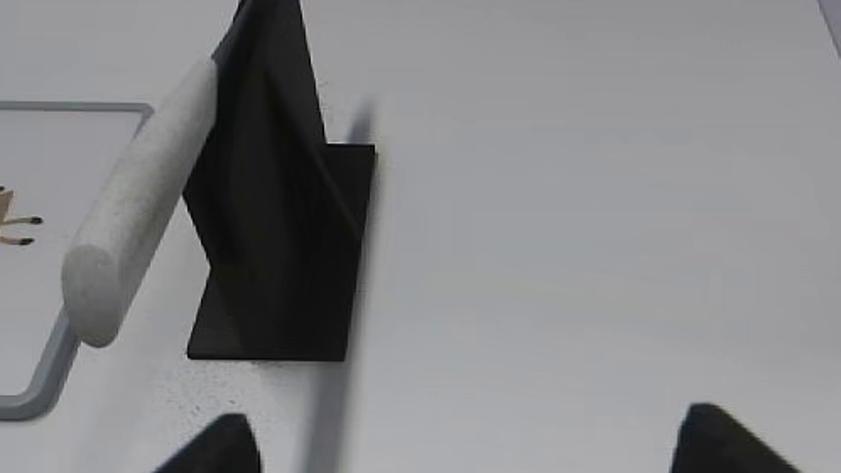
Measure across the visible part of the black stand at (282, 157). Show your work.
Actual size ~ 17.7 cm
Edges: (253, 358), (303, 22)
Size in the image = sqrt((303 - 253)**2 + (358 - 22)**2) = 340 px
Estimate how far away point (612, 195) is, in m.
0.480
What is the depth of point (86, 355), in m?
0.415
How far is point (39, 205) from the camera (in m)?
0.470
